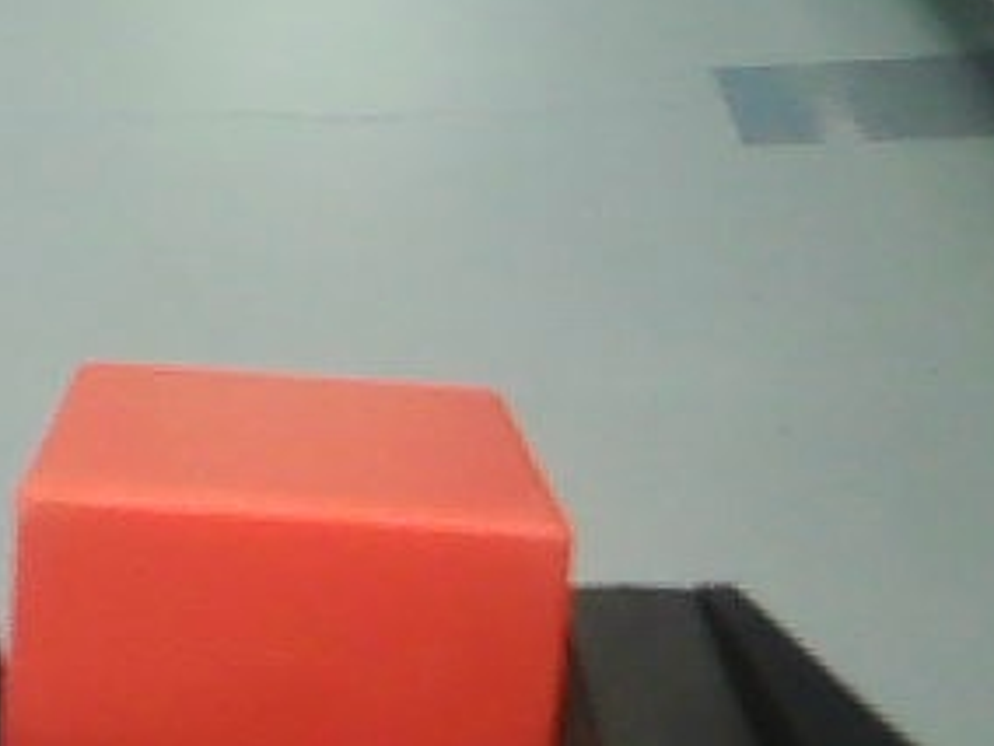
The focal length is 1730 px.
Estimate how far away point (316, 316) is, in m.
1.565
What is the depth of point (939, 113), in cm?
176.8
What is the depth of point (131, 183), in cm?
173.5
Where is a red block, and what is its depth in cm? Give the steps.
Location: (292, 642)
Edges: (9, 681), (554, 719)
Size in pixels = √((554 − 9)² + (719 − 681)²) = 546 px
True size ≈ 3.6 cm
Distance = focal length × true size / size in pixels = 1730 × 3.6 / 546 = 11.4 cm
